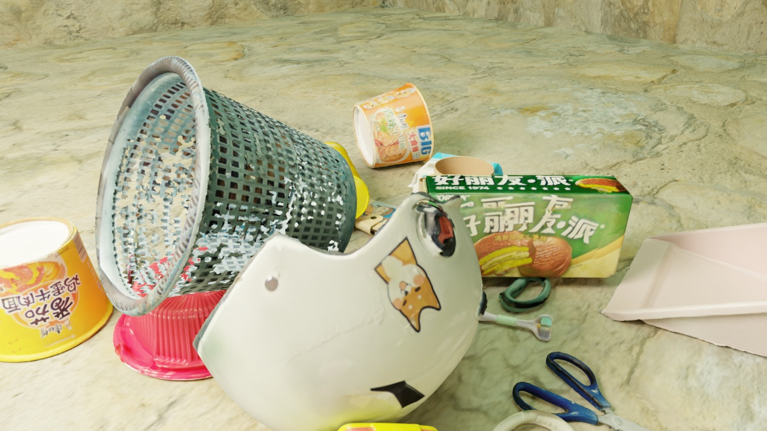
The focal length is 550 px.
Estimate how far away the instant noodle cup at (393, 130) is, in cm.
101.4
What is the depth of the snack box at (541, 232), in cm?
67.3
